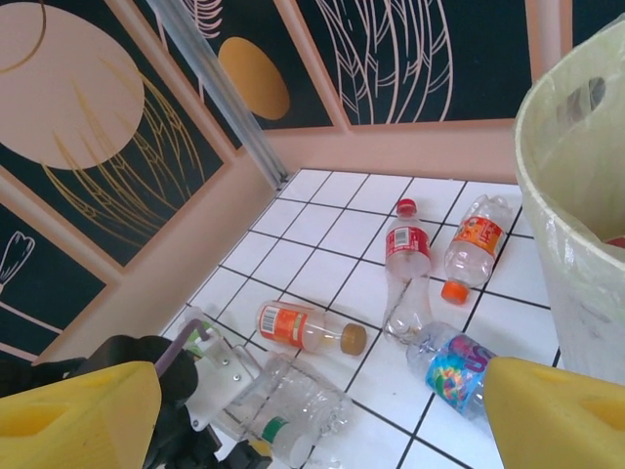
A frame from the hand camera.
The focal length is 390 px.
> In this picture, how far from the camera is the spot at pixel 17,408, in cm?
6.9 centimeters.
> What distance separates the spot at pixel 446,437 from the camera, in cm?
40.2 centimeters.
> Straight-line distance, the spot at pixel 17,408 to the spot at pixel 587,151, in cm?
34.9 centimeters.
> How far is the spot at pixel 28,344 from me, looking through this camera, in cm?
64.5 centimeters.
